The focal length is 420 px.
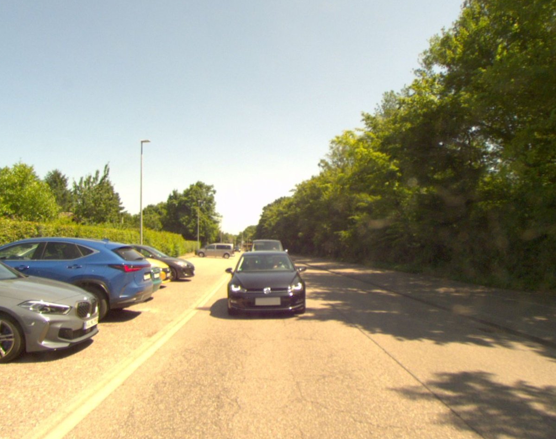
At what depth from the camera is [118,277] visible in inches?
319

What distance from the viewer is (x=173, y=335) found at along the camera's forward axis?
7945mm

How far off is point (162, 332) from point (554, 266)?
45.5ft

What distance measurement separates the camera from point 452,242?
88.7ft

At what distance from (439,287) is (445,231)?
4.04 m

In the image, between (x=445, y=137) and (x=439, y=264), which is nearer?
(x=445, y=137)

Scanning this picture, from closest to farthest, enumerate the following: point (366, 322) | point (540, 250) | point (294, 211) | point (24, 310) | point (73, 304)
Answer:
point (24, 310) → point (73, 304) → point (366, 322) → point (540, 250) → point (294, 211)

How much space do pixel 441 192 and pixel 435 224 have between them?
6.04 feet

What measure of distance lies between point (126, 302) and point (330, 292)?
30.6 feet

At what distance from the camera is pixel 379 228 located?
1333 inches

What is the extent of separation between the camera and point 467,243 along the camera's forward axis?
21912 millimetres

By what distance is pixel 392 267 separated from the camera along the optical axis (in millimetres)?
28624

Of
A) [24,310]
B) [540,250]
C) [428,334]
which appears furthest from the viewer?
[540,250]

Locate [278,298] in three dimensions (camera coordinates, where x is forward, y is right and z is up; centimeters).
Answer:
(906, 1, -173)

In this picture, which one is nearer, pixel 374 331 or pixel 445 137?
pixel 374 331

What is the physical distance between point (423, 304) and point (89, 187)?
75.3 ft

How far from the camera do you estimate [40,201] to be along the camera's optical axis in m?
17.3

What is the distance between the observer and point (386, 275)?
2513cm

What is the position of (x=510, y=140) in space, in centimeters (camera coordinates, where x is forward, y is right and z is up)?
(1694, 912, 306)

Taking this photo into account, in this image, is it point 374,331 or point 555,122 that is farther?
point 555,122

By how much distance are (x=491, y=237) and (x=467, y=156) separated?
4.07 metres

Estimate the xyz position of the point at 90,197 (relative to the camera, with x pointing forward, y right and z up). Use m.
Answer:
(28.98, -12.98, 1.48)

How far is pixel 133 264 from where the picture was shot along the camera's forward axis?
8.64 metres
